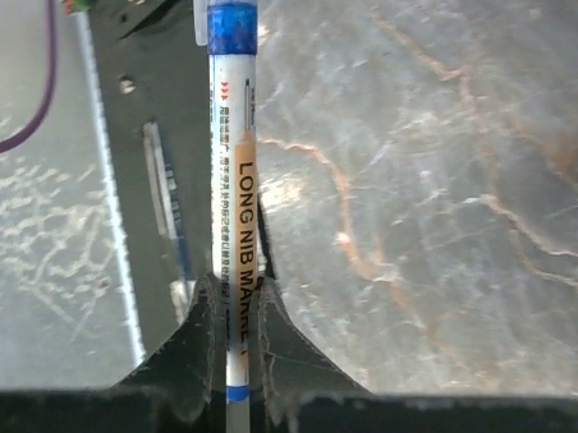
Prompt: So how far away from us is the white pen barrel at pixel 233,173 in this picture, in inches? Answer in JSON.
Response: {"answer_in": 5.3}

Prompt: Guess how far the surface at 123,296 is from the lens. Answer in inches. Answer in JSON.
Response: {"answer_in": 13.9}

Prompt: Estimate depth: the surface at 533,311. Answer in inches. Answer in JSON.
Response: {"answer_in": 7.7}

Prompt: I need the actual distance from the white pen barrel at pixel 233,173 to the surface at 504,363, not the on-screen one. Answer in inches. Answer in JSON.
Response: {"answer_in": 5.1}

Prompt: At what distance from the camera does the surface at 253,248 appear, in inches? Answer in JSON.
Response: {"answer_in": 5.6}

